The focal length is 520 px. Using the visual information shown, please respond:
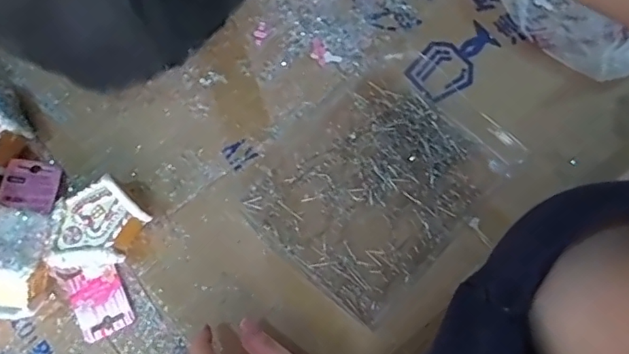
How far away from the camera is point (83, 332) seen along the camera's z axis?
1.486ft

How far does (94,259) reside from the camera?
0.434m

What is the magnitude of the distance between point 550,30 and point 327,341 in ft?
1.244

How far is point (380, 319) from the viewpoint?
1.475ft

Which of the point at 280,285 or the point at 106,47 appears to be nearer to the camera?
the point at 106,47

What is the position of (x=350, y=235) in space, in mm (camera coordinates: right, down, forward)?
(32, 53, 468)

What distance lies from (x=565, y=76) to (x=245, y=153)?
32.7 centimetres

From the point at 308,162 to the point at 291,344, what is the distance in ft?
0.540

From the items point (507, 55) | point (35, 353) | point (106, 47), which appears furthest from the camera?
point (507, 55)

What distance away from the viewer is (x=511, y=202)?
47.9cm

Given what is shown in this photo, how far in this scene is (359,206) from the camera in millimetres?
475

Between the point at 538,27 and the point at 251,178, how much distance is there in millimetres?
329

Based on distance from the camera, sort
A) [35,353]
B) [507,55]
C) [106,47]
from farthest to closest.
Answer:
[507,55] → [35,353] → [106,47]

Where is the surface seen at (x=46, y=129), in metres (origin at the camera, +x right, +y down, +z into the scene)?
(-0.260, -0.046, 0.500)

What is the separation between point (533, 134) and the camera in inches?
19.75

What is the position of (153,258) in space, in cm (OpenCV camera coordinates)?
(-14.6, 7.4, 46.8)

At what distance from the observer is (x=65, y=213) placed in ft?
1.424

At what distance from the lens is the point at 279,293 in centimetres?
45.8

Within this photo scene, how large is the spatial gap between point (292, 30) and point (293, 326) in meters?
0.290

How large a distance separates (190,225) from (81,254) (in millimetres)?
94

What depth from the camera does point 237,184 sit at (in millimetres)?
481

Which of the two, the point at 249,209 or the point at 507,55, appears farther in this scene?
the point at 507,55
